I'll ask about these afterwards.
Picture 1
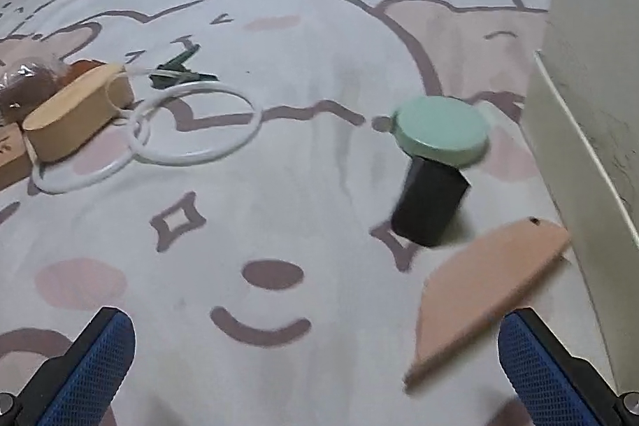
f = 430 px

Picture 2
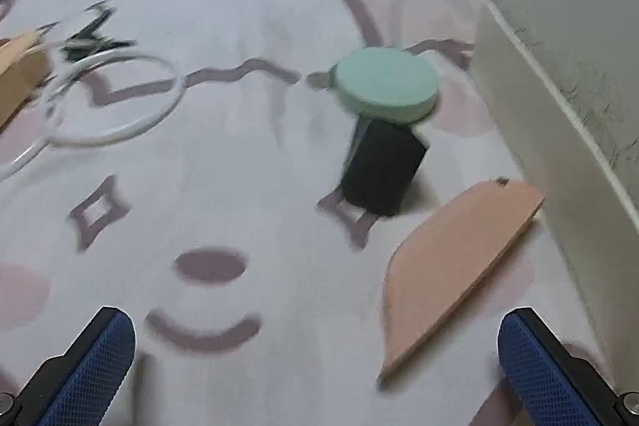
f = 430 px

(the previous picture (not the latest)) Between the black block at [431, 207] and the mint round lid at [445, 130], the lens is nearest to the black block.
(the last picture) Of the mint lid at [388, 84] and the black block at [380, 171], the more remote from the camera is the mint lid.
